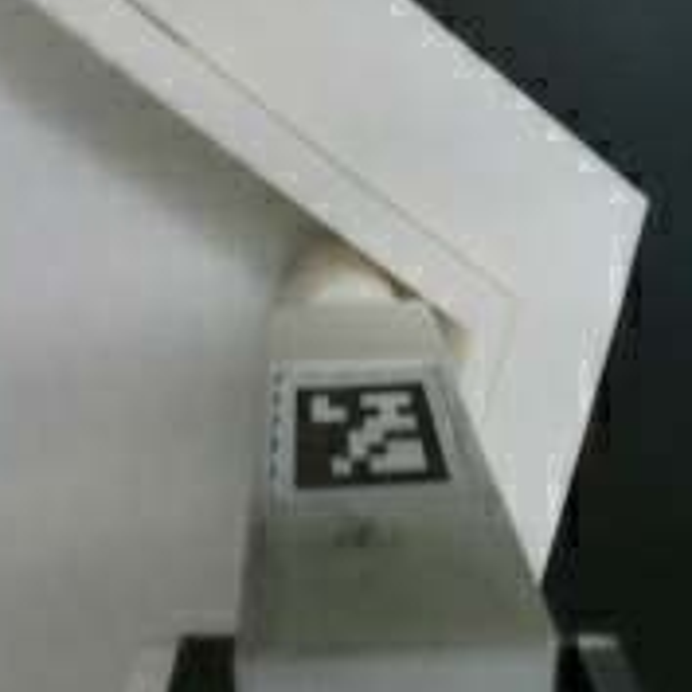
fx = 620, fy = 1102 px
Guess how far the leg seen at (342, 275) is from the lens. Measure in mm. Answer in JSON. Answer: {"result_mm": 126}
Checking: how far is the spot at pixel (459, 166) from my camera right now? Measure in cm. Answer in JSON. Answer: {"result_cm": 11.8}
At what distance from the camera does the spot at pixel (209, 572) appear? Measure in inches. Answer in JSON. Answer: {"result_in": 5.9}
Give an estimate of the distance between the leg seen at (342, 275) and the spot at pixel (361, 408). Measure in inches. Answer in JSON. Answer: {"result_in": 1.5}
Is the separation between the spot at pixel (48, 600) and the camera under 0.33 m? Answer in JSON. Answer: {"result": true}
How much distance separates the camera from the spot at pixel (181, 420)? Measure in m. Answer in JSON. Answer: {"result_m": 0.145}
